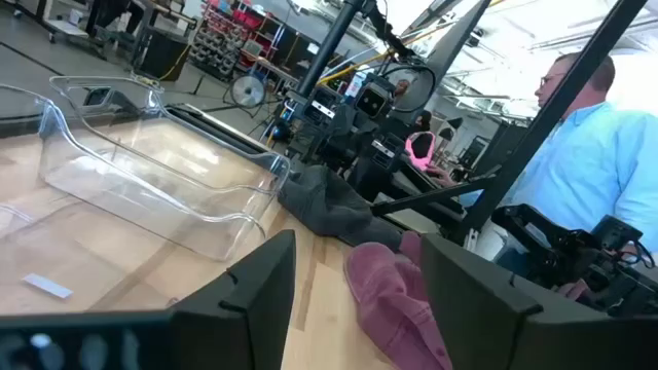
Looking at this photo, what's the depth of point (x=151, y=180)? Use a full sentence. Relative to the camera, point (x=151, y=180) sits at a depth of 382 mm.
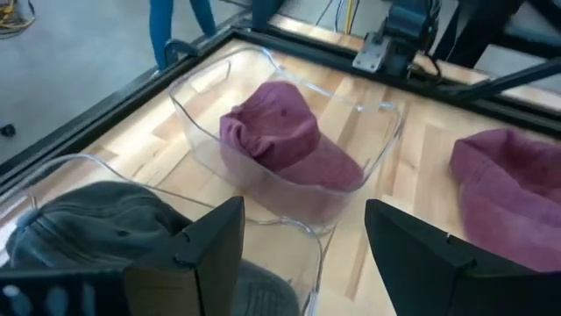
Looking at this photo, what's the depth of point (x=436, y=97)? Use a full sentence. Relative to the camera, point (x=436, y=97) sits at a depth of 553 mm.
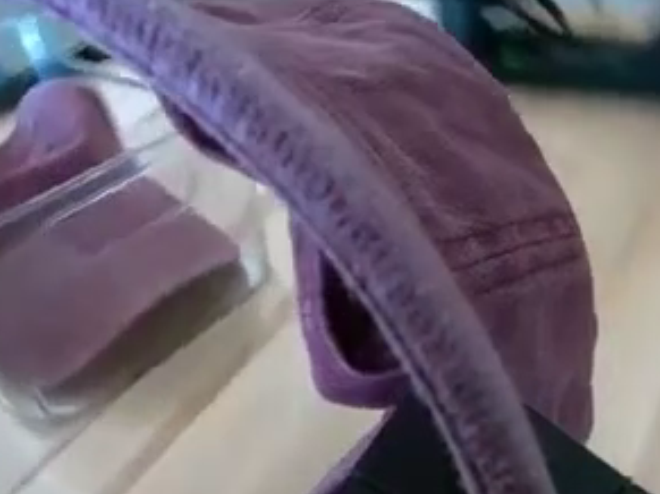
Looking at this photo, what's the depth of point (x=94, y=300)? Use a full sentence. Relative to the camera, point (x=94, y=300) sits at a depth of 360 mm.
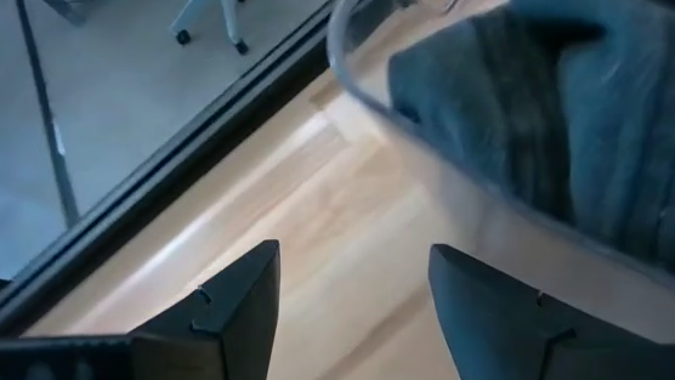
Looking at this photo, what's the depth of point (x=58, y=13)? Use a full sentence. Relative to the camera, point (x=58, y=13) sits at a depth of 2419 mm.
